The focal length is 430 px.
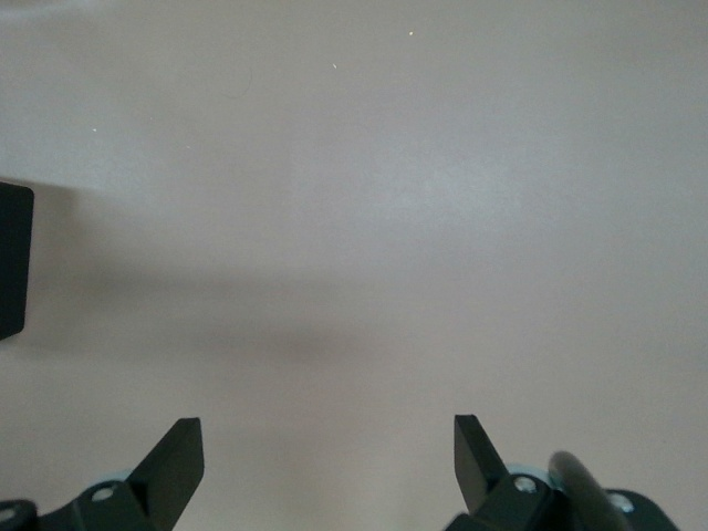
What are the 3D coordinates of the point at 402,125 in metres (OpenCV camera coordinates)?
(0.064, -0.201, 0.607)

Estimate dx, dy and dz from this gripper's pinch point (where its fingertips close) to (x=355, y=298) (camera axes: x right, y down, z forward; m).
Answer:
(0.009, -0.014, 0.469)

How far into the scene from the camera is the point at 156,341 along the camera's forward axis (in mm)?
651

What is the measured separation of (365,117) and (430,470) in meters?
0.537

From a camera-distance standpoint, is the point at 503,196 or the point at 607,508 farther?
the point at 503,196

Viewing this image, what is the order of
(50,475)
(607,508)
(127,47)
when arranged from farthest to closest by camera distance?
1. (50,475)
2. (127,47)
3. (607,508)

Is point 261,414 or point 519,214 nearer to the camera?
point 519,214

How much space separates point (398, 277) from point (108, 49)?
53.3 cm

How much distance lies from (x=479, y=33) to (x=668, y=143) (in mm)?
307

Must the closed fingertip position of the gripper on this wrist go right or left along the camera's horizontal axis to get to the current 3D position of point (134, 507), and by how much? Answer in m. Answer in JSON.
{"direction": "left", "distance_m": 0.041}

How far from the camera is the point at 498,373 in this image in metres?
0.637

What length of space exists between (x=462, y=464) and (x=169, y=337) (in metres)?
0.603

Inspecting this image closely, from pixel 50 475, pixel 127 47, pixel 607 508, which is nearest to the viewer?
pixel 607 508

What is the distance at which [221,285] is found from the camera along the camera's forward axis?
639 millimetres

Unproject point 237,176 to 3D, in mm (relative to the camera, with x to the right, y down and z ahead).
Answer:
(-174, -132, 622)

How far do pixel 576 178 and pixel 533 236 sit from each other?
0.330 feet

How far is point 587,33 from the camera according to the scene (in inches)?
23.03

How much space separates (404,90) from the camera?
602 mm

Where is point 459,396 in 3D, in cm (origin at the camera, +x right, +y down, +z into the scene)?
(15.5, 19.5, 64.2)

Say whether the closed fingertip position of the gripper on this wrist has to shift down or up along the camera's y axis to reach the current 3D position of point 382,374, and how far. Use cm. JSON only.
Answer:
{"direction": "down", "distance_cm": 10.1}

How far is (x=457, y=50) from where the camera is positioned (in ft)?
1.948

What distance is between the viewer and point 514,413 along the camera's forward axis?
2.105ft

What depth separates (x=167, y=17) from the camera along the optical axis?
603mm

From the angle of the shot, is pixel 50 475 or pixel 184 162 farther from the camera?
pixel 50 475

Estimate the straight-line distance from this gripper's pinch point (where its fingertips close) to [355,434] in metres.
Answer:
0.528

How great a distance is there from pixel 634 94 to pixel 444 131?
0.268 metres

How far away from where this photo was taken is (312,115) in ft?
2.001
